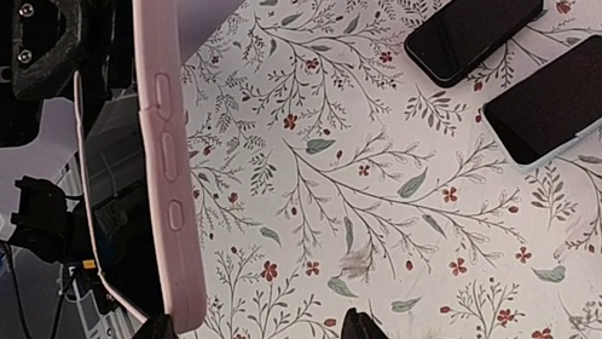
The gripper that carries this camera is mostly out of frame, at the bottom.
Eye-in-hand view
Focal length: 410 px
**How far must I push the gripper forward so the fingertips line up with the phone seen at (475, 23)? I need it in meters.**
0.304 meters

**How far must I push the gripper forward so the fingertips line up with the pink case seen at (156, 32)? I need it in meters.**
0.034 meters

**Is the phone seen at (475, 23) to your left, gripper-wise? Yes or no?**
no

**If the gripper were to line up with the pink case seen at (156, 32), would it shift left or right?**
left

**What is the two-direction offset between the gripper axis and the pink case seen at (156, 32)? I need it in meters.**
left 0.024 meters and up 0.066 meters

